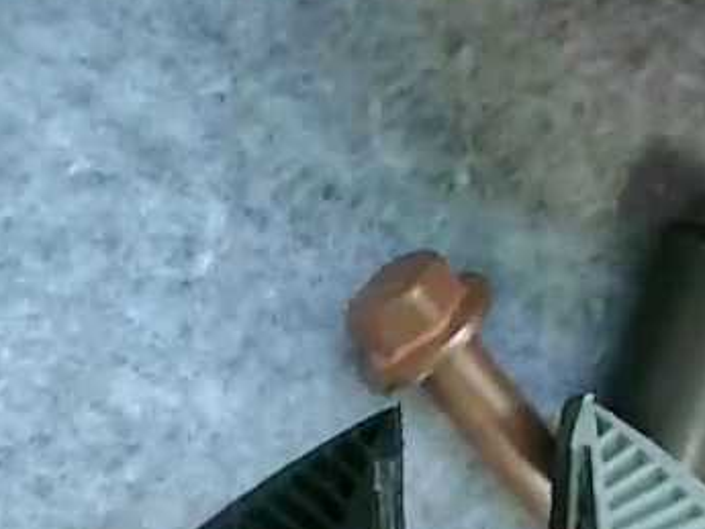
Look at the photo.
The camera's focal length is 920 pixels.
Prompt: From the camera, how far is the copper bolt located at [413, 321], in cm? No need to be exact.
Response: Approx. 11 centimetres.

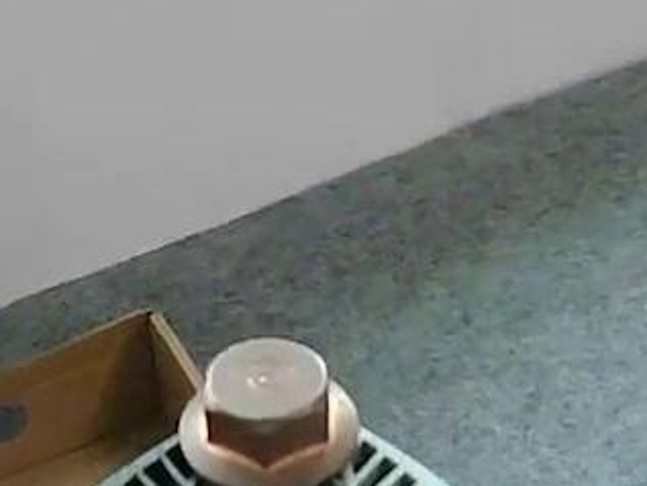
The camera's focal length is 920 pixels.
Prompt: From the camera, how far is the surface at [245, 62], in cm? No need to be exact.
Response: Approx. 48 centimetres.

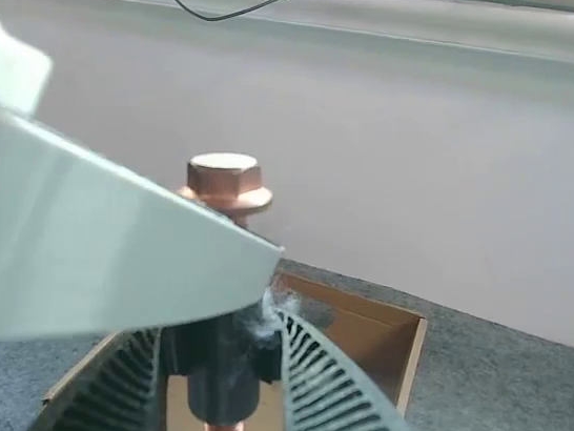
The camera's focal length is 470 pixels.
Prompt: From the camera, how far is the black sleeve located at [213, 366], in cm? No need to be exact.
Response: Approx. 11 centimetres.

